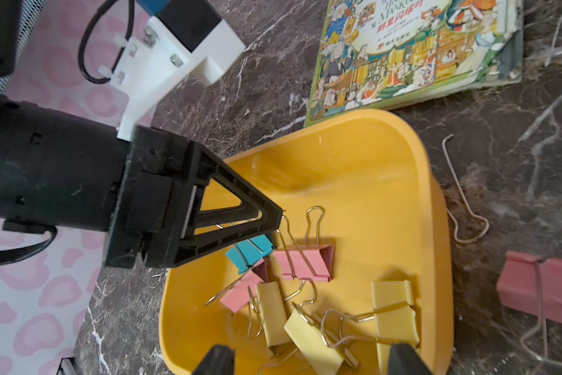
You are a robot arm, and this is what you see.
The approach-axis offset between the TCP and the pink binder clip near (307, 260) is 13 centimetres.
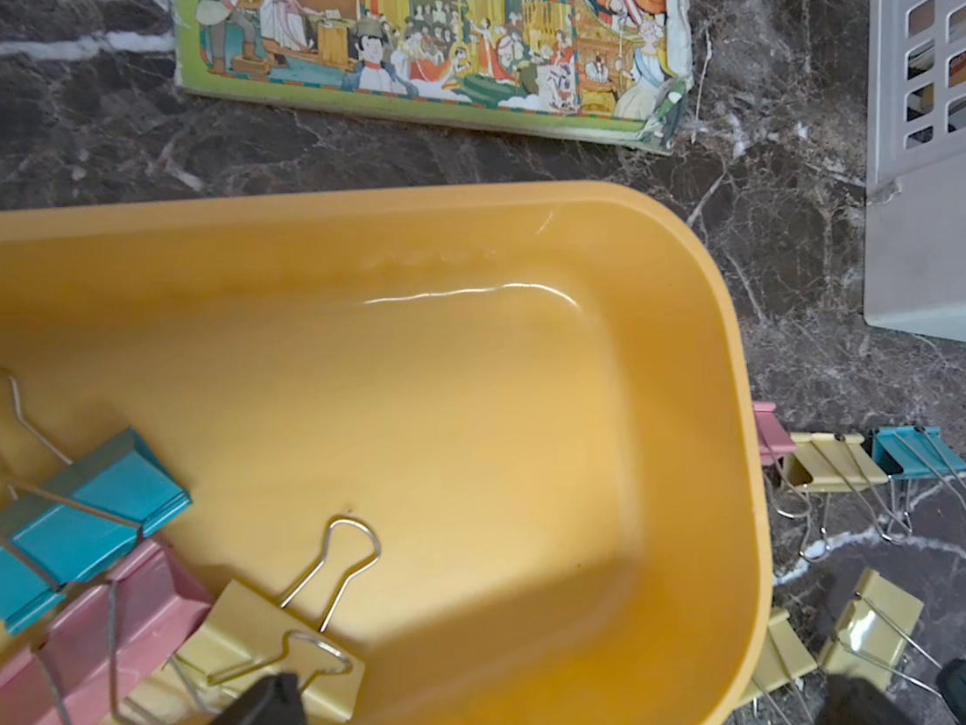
The approach-axis offset between the TCP and the yellow clip near (863, 632) is 14 centimetres.
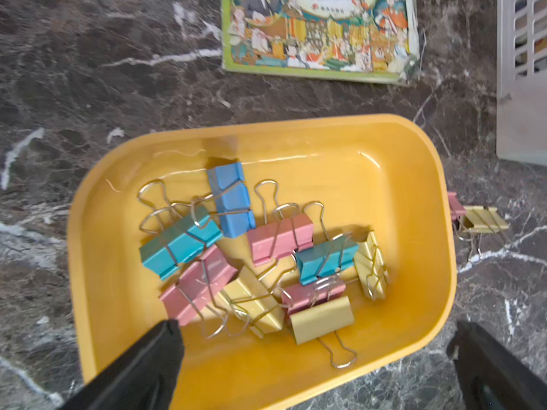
The approach-axis offset between the TCP and the picture book is 23 centimetres.
